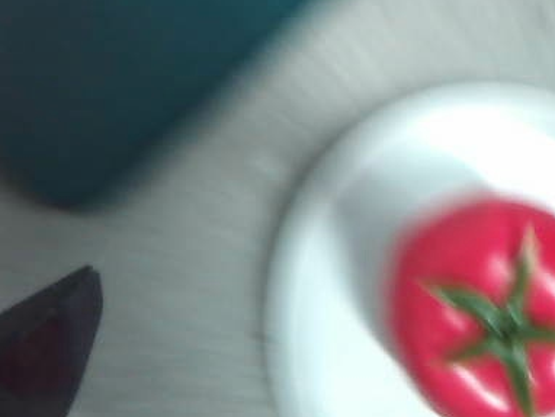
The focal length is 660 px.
my fingertips and the tomato, less than 7 cm apart? No.
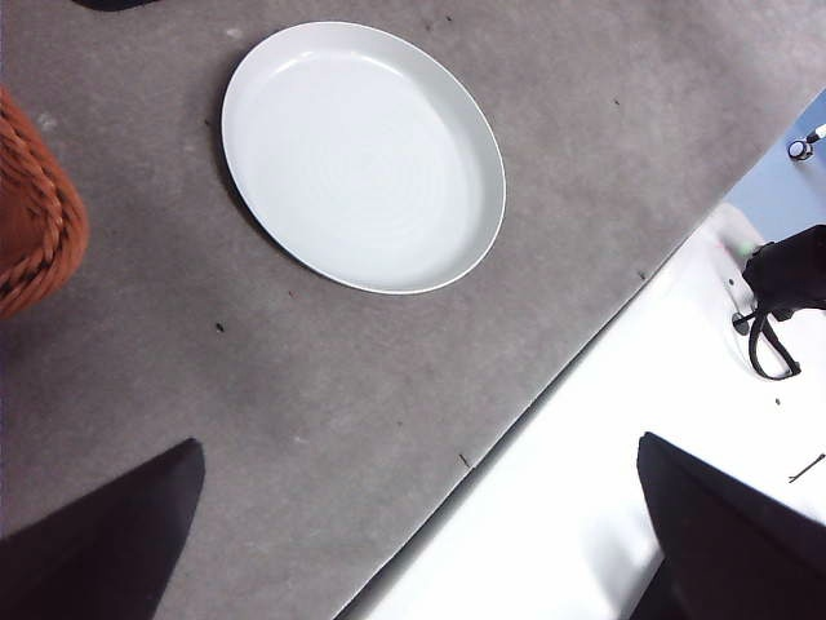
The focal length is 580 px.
my fingertips and the wicker basket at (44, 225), less than 32 cm apart? Yes.
